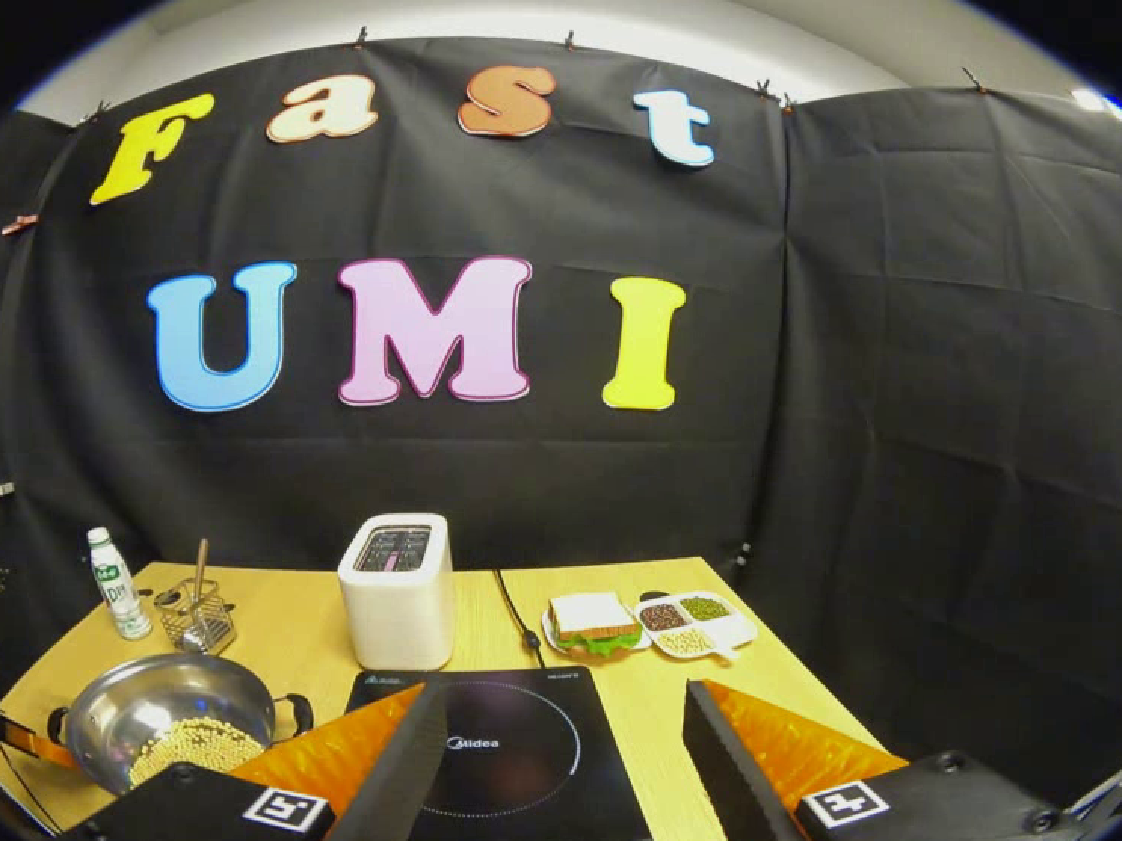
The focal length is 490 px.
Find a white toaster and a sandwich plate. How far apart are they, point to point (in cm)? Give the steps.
White toaster: at (399, 591), depth ≈ 53.4 cm
Sandwich plate: at (591, 622), depth ≈ 63.1 cm
Difference across the image ≈ 24.1 cm
Depth difference = 63.1 − 53.4 = 9.7 cm
Straight-line distance = √(difference across the image² + depth difference²) = √(24.1² + 9.7²) = 26.0 cm
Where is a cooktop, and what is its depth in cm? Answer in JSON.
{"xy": [502, 766], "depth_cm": 37.5}
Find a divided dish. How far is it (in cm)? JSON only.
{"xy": [693, 622], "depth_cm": 67.5}
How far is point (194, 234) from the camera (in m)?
0.637
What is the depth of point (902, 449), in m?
0.834
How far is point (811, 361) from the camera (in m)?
1.021
